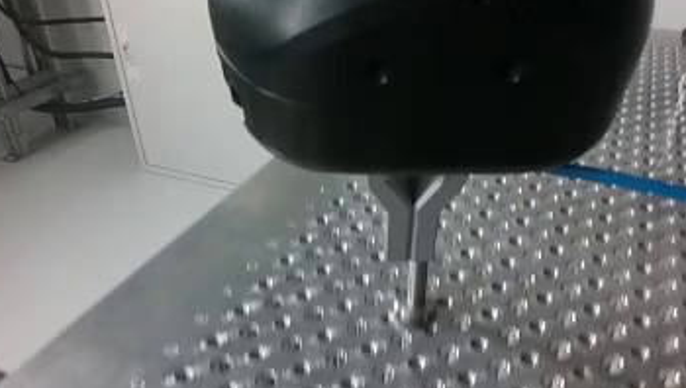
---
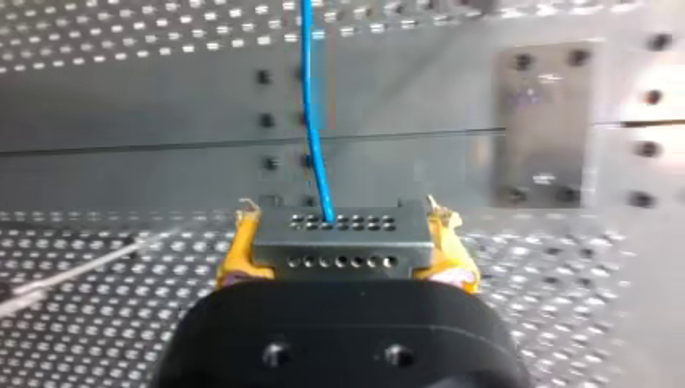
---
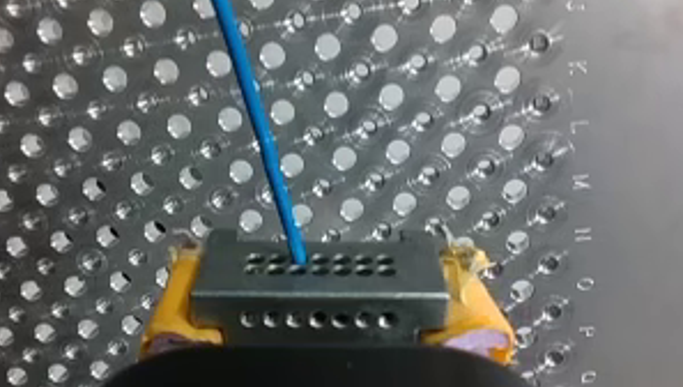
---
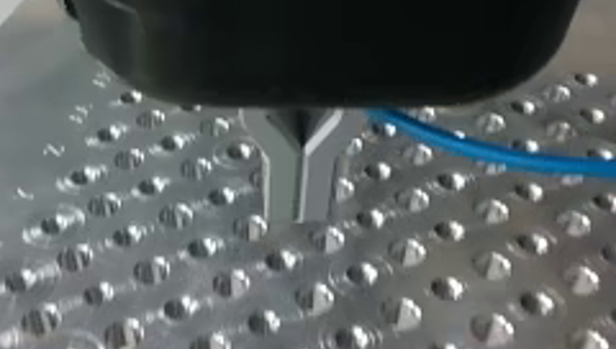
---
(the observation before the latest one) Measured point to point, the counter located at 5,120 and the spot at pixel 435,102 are 0.17m apart.
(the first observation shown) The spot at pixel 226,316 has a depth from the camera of 0.26m.
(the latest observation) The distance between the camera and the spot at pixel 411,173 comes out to 0.22m.
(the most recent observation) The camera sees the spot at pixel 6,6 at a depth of 1.64m.
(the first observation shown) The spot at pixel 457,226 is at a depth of 0.32m.
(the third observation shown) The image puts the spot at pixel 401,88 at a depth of 0.25m.
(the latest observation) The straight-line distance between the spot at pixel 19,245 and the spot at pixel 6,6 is 1.61m.
